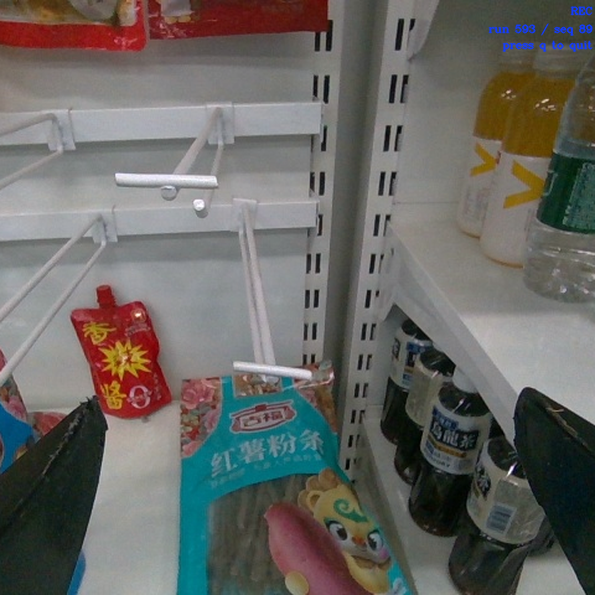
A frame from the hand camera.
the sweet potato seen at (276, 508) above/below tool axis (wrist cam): 32.1 centimeters down
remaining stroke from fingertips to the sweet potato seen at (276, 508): 22.9 centimeters
